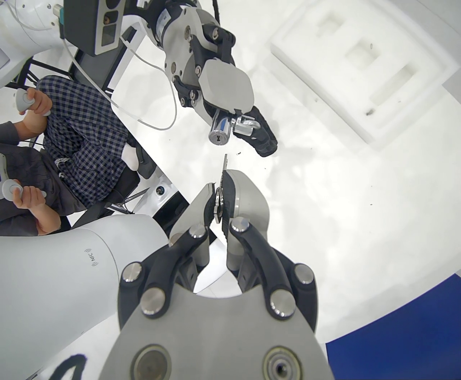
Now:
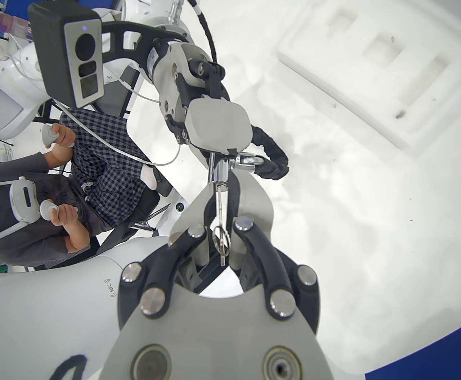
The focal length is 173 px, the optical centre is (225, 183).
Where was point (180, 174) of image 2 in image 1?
[165, 155]
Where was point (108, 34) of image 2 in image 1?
out of view
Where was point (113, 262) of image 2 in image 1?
[95, 234]
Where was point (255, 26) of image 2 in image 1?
[252, 17]
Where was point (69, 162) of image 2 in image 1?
[42, 134]
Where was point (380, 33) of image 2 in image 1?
[361, 39]
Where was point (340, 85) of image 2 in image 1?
[323, 82]
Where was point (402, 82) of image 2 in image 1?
[375, 85]
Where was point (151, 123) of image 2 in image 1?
[138, 100]
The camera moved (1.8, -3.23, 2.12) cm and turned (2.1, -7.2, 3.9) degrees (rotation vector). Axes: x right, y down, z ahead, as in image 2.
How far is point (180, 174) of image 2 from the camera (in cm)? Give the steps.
Same point in image 1: (165, 155)
Lens distortion: small
Corrected for the turn = (165, 155) rotated by (-2.1, 7.2, -3.9) degrees = (187, 166)
Disparity in y = 166 − 174 = -8 px, too small to triangulate
Depth ≈ 52.7 cm
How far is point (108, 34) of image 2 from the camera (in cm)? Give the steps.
Same point in image 1: out of view, so can't triangulate
Depth ≈ 15.2 cm
